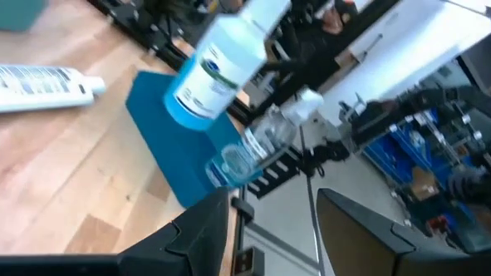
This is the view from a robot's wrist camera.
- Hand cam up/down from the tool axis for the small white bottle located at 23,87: up
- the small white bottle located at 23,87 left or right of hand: left
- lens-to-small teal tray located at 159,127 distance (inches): 17.4
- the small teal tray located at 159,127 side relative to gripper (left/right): left
